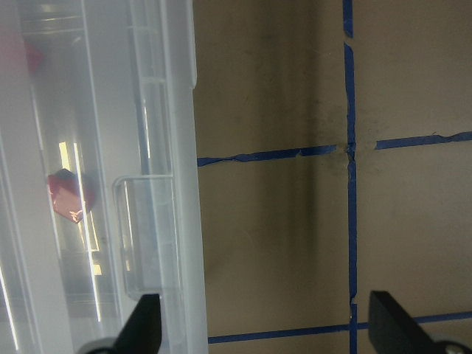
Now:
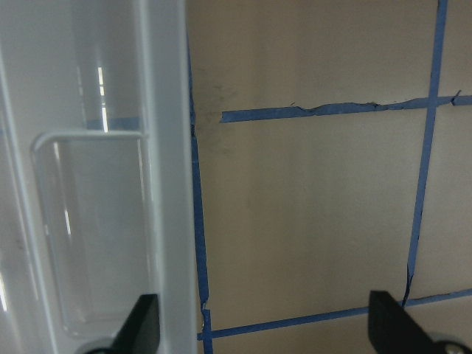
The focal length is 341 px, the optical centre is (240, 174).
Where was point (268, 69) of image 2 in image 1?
[415, 107]
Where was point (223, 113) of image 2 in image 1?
[377, 142]
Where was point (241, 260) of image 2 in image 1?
[385, 262]
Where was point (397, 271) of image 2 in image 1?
out of view
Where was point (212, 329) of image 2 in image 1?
[358, 321]
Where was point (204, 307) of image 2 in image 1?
[352, 302]
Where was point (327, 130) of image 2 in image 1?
[462, 153]
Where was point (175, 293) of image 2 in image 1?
[330, 288]
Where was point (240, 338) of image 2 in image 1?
hidden
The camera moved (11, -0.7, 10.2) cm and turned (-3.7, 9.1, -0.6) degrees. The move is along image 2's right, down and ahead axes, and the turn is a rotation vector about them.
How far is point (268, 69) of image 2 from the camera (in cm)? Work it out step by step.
In image 1: (415, 107)
Lens distortion: small
With the camera's turn undone = (415, 107) rotated by (3.7, -9.1, 0.6) degrees = (354, 90)
Shift in x = 354 - 268 = 86 px
Pixels from centre = 354 - 240 = 114 px
Depth = (focal length * move right - pixels from centre * move ahead) / shift = (341 * 11 - 114 * 10.2) / 86 = (3751 - 1162.8) / 86 = 2588.2 / 86 = 30.1 cm
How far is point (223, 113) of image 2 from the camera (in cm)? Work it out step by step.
In image 1: (377, 142)
Lens distortion: small
With the camera's turn undone = (377, 142) rotated by (3.7, -9.1, 0.6) degrees = (319, 123)
Shift in x = 319 - 223 = 96 px
Pixels from centre = 319 - 240 = 79 px
Depth = (focal length * move right - pixels from centre * move ahead) / shift = (341 * 11 - 79 * 10.2) / 96 = (3751 - 805.8) / 96 = 2945.2 / 96 = 30.7 cm
